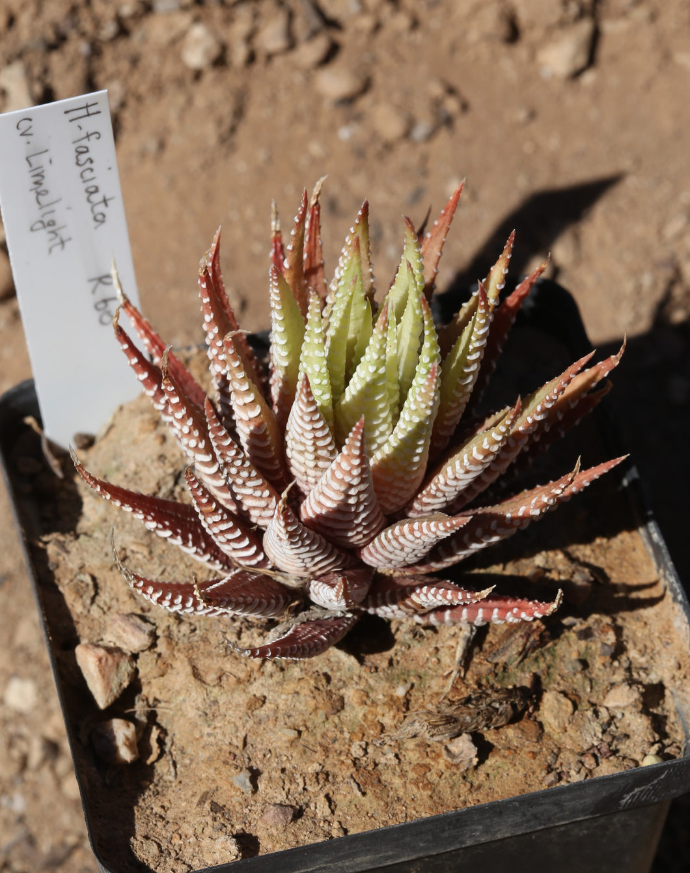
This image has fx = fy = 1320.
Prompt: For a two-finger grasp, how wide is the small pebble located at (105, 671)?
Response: About 1 cm

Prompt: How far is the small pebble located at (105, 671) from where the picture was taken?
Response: About 23 cm

